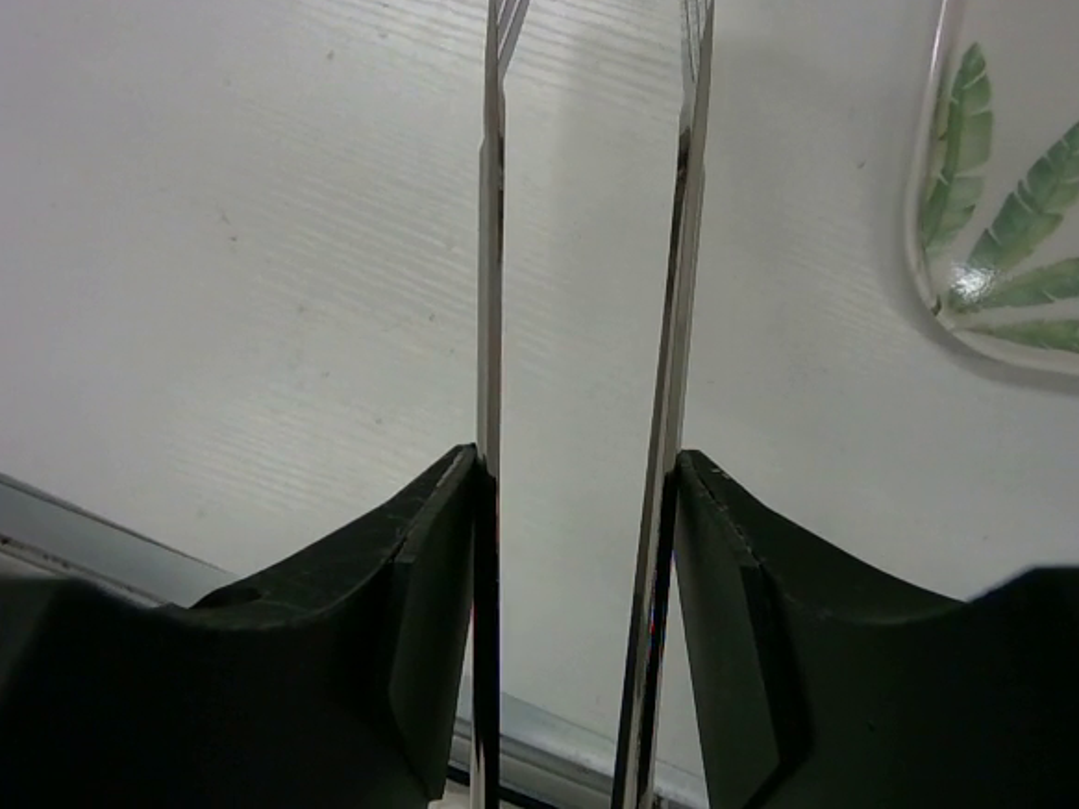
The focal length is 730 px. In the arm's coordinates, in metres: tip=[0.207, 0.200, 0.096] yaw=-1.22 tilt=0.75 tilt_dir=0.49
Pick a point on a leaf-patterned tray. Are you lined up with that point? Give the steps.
Leaf-patterned tray: at (1039, 226)
Going straight down, the gripper lands at: (617, 388)
Gap right in the image ≈ 0.132 m
Gap up in the image ≈ 0.053 m
Image right, in the arm's axes = (cos(yaw), sin(yaw)) = (cos(-1.22), sin(-1.22)) = (0.344, -0.939)
Image up, in the arm's axes = (-sin(yaw), cos(yaw)) = (0.939, 0.344)
Move = gap right × image right + gap up × image up = 0.132 × (0.344, -0.939) + 0.053 × (0.939, 0.344) = (0.095, -0.106) m
New position = tip + move = (0.207, 0.200) + (0.095, -0.106) = (0.302, 0.094) m
Distance to move = √(0.095² + (-0.106)²) = 0.142 m
Lined up (within 0.02 m)? 0.142 ≥ 0.02, so no
